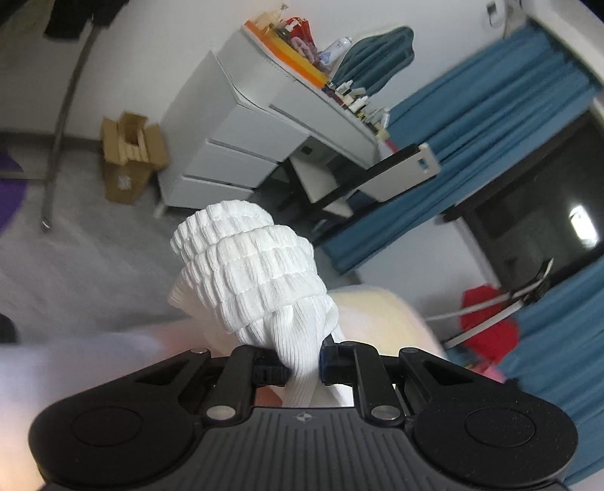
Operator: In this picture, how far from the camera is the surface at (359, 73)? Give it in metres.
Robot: 1.32
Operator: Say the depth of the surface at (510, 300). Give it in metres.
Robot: 1.03
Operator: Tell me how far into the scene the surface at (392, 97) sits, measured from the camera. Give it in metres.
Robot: 1.62
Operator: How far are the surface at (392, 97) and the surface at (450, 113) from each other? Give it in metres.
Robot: 0.42
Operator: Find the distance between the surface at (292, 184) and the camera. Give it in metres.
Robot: 1.34
